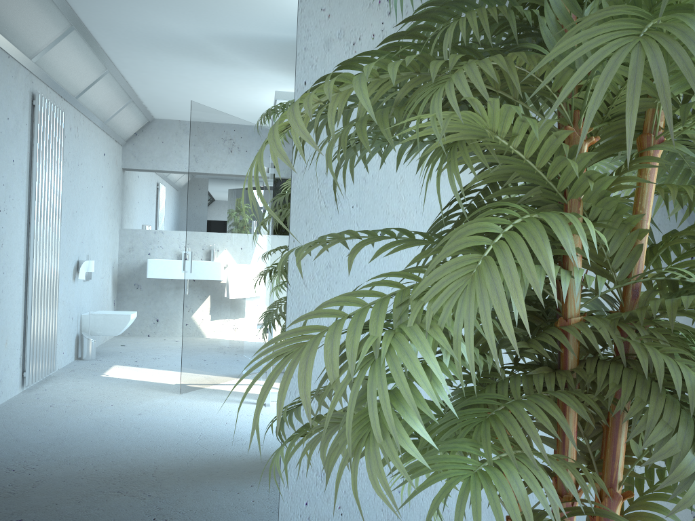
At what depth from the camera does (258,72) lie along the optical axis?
1863 mm

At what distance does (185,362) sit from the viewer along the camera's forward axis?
1840mm

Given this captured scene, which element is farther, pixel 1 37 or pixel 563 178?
pixel 1 37

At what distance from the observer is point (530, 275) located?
63 cm

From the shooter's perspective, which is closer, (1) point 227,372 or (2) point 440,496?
(2) point 440,496

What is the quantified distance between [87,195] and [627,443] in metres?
1.56

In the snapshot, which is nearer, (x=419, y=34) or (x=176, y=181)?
(x=419, y=34)

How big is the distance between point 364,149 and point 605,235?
17.8 inches

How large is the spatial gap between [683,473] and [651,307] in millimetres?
196

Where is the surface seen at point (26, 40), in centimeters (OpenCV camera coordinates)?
(-94, -64, 176)

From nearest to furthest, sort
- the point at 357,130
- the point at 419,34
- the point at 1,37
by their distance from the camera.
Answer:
the point at 357,130 < the point at 419,34 < the point at 1,37

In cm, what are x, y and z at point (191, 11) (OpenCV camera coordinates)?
(-48, -76, 183)

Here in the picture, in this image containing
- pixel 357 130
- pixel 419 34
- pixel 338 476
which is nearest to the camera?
pixel 338 476

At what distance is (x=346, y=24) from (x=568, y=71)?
4.23 ft

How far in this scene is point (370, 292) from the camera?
74 cm

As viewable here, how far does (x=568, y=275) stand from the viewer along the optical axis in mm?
772

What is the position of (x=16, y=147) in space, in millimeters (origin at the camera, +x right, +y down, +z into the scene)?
(-967, -330, 1760)

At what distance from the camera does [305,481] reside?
1.88 metres

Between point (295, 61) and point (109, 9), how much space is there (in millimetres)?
567

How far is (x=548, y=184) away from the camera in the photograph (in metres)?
0.81

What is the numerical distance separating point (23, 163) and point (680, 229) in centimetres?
212

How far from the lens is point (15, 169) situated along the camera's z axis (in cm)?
176

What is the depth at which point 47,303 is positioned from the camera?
1777mm
